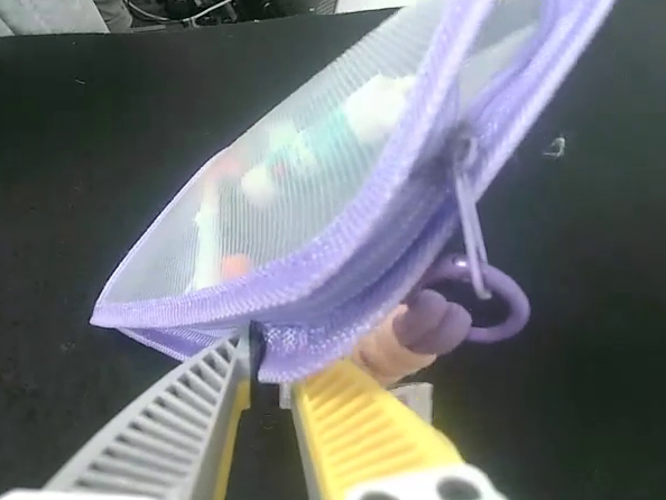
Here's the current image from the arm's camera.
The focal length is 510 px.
What is the Euclidean distance between the surface at (x=45, y=406) and the surface at (x=213, y=34)? (Unit: mm) Answer: 277 mm.
Given the surface at (x=67, y=61) and the surface at (x=662, y=24), return the one closer to the camera. Answer: The surface at (x=67, y=61).
Please report the distance between the lens and the surface at (x=213, y=34). (Unit: mm) Answer: 374 mm.
Estimate how far from the lens the surface at (x=45, y=406) is. (Unit: mm) Answer: 222 mm.
Distance of the surface at (x=423, y=490) from camera < 110 mm? Yes or no? Answer: Yes.
How far back from the lens is the surface at (x=404, y=248)? (Unit: mm) Answer: 117 mm.
How far does the surface at (x=641, y=480) lie from the point of view of this shot? (Unit: mm) Answer: 260 mm.
